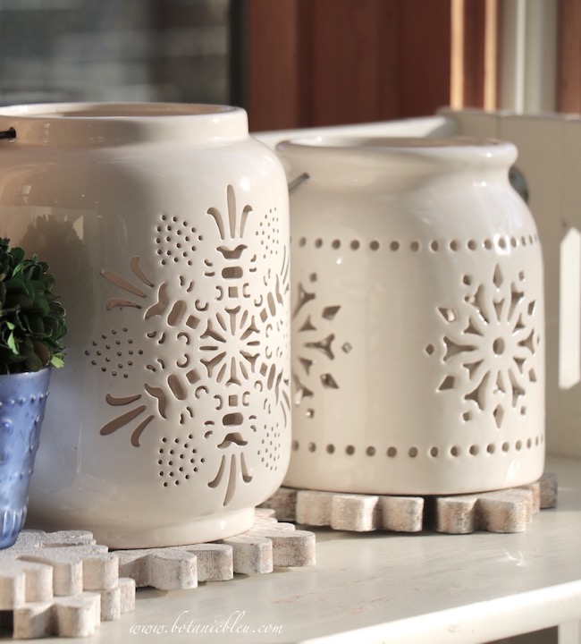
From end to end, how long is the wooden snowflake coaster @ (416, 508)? Roughly 0.163 m
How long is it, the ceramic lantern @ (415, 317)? Roughly 0.198 m
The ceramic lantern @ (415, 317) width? Roughly 0.139 m
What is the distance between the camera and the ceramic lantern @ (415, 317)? Roughly 1.149 m
